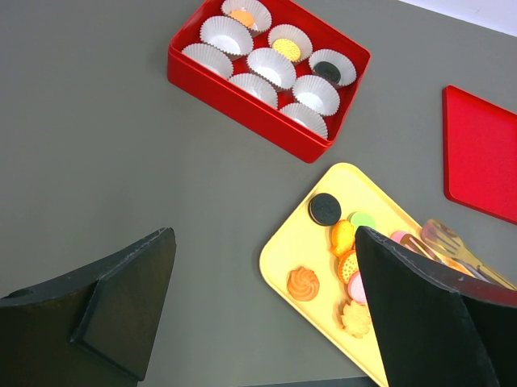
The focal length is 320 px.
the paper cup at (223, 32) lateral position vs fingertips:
6.5 centimeters left
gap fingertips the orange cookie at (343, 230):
29.0 centimeters
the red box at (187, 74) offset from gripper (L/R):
10.1 centimeters left
